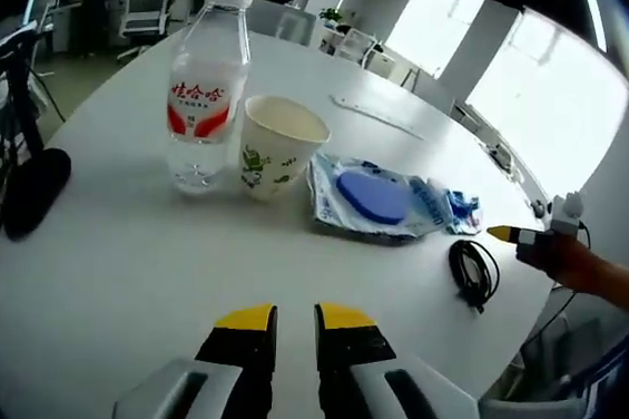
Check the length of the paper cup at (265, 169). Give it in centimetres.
8.6 centimetres
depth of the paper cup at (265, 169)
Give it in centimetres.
18.7 centimetres
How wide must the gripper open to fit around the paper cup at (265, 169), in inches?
2.3 inches
